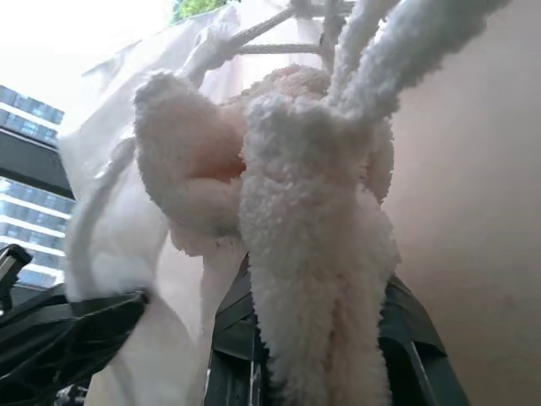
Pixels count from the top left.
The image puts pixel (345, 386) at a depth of 0.056 m.
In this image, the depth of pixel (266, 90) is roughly 0.080 m.
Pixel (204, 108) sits 0.076 m from the camera.
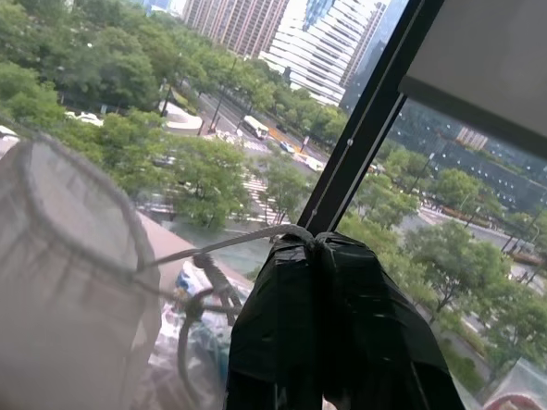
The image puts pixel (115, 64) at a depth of 0.872 m.
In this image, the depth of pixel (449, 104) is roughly 0.511 m.
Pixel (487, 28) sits 0.479 m from the camera.
